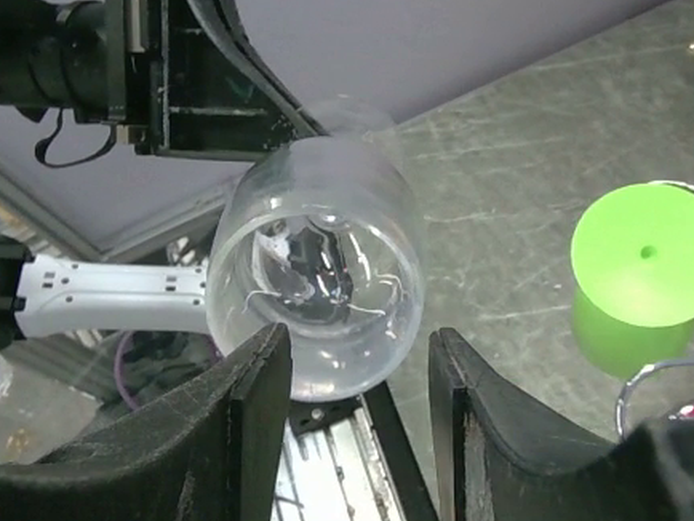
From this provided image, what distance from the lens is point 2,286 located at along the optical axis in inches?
21.78

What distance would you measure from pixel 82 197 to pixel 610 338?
2.281ft

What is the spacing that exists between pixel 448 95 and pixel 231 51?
0.607 metres

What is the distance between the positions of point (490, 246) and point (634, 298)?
0.417 m

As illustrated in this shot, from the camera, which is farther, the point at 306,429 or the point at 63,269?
the point at 306,429

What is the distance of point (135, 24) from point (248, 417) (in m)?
0.258

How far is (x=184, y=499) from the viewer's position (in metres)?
0.070

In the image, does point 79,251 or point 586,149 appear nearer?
point 586,149

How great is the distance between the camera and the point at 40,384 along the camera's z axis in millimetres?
832

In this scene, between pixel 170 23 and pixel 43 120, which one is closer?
pixel 170 23

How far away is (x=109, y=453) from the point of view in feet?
0.253

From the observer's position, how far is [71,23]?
12.65 inches

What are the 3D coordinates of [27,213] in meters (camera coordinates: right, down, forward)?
(-0.392, -0.058, 0.794)

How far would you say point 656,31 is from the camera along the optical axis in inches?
31.41

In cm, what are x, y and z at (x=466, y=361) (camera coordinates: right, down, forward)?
(2.2, 1.9, 11.4)

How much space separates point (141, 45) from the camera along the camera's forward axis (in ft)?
0.993

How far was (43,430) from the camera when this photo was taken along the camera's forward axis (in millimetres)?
793
